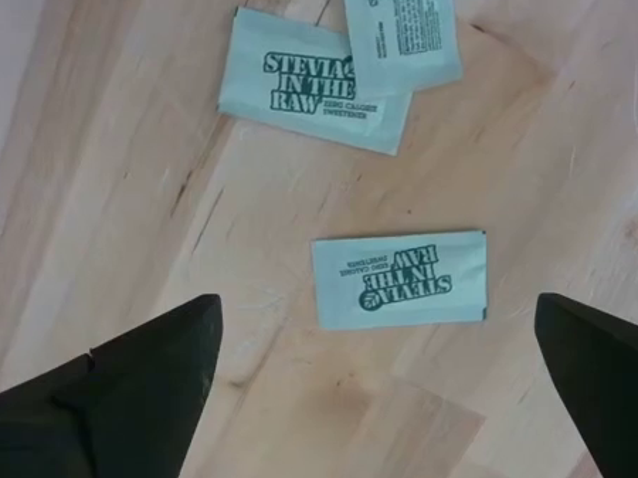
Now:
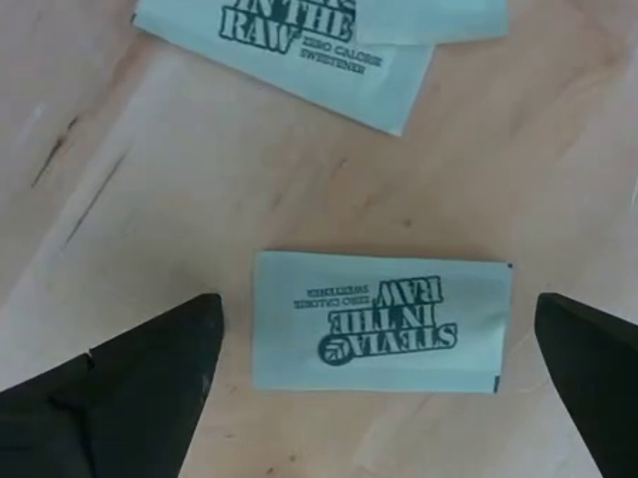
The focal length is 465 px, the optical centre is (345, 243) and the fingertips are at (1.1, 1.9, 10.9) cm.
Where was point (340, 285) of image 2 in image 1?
[368, 257]
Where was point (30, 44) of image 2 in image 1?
[159, 131]
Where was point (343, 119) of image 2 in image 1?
[357, 150]
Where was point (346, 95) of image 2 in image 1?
[357, 134]
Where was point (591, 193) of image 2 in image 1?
[537, 175]
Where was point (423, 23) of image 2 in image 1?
[402, 79]
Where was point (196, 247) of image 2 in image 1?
[273, 242]
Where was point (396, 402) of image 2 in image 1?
[416, 331]
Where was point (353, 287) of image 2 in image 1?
[377, 257]
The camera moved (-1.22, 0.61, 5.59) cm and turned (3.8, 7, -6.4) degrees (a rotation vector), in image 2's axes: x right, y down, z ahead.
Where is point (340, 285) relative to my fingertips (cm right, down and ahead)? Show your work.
Match in image 1: (368, 257)
Lens distortion: small
With the camera's turn undone = (368, 257) rotated by (-3.8, -7, 6.4) degrees = (308, 287)
Parallax in x = 308 − 340 = -32 px
Pixels from centre = 308 − 345 = -37 px
Depth = (focal length × move right − pixels from centre × move ahead) / parallax = (465 × (-1.22) − (-37) × 5.59) / (-32) = (-567.3 − (-206.83)) / (-32) = -360.47 / (-32) = 11.3 cm
Right of the camera = (x − centre x) × depth / focal length = (340 − 345) × 11.3 / 465 = -0.1 cm
Down from the camera = (y − centre y) × depth / focal length = (285 − 243) × 11.3 / 465 = 1.0 cm
From the fingertips = (right, down, depth) − fingertips = (-0.1, 1.0, 11.3) − (1.1, 1.9, 10.9) = (-1.2, -0.9, 0.4) cm
If I closed now, would that point be between the fingertips? maybe
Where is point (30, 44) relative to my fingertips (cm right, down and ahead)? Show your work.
Match in image 1: (159, 131)
Lens distortion: small
With the camera's turn undone = (159, 131) rotated by (-3.8, -7, 6.4) degrees = (106, 134)
Parallax in y = 134 − 44 = 90 px
Pixels from centre = 134 − 243 = -109 px
Depth = (focal length × move down − pixels from centre × move ahead) / parallax = (465 × 0.61 − (-109) × 5.59) / 90 = (283.65 − (-609.31)) / 90 = 892.96 / 90 = 9.9 cm
Right of the camera = (x − centre x) × depth / focal length = (30 − 345) × 9.9 / 465 = -6.7 cm
Down from the camera = (y − centre y) × depth / focal length = (44 − 243) × 9.9 / 465 = -4.2 cm
From the fingertips = (right, down, depth) − fingertips = (-6.7, -4.2, 9.9) − (1.1, 1.9, 10.9) = (-7.8, -6.1, -1.0) cm
If I closed now, would that point be between the fingertips? no
